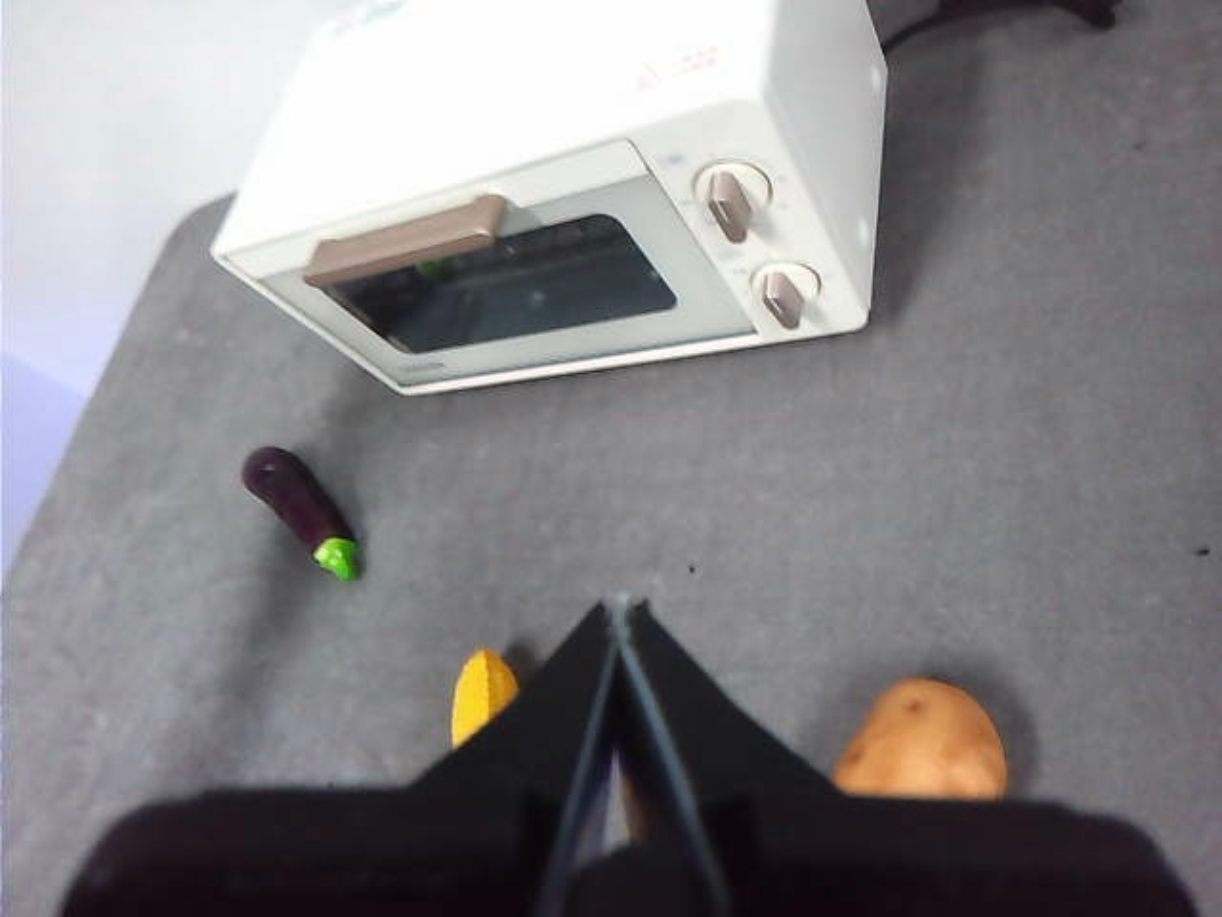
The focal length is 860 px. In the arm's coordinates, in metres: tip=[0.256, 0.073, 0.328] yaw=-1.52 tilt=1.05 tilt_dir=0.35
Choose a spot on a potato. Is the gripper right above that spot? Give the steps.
Potato: pixel (923, 740)
Where the gripper would land: (957, 900)
Error right in the picture ≈ 0.007 m (measured in the arm's xy plane; from this camera angle, the point appears left of the landing spot)
Error up in the picture ≈ 0.051 m
Picture right, in the arm's axes = (cos(yaw), sin(yaw)) = (cos(-1.52), sin(-1.52)) = (0.051, -0.999)
Picture up, in the arm's axes = (-sin(yaw), cos(yaw)) = (0.999, 0.051)
Move = error right × picture right + error up × picture up = 0.007 × (0.051, -0.999) + 0.051 × (0.999, 0.051) = (0.051, -0.004) m
Goal = tip + move = (0.256, 0.073) + (0.051, -0.004) = (0.307, 0.069) m
Distance to move = √(0.051² + (-0.004)²) = 0.051 m
Lined up (within 0.02 m)? 0.051 ≥ 0.02, so no
